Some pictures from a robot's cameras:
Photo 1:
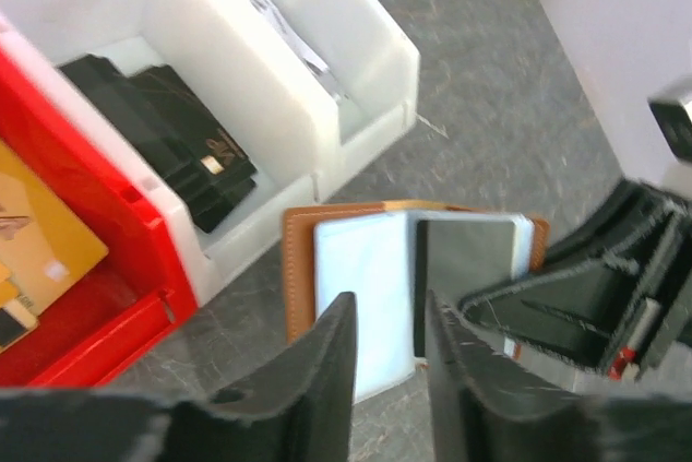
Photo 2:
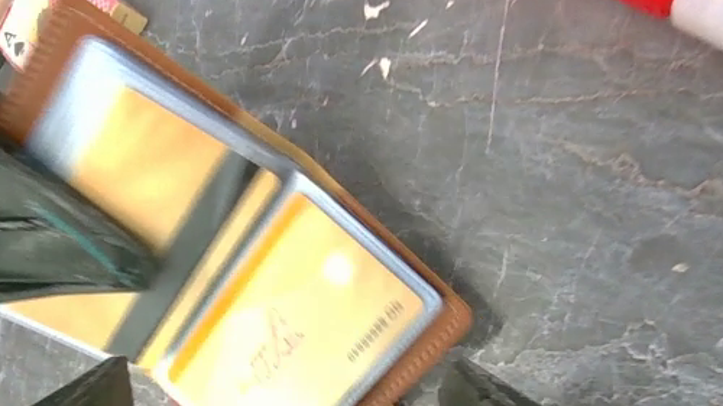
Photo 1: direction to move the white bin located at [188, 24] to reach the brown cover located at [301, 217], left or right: right
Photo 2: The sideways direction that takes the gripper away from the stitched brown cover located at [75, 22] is right.
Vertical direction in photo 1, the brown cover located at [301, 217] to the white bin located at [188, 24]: up.
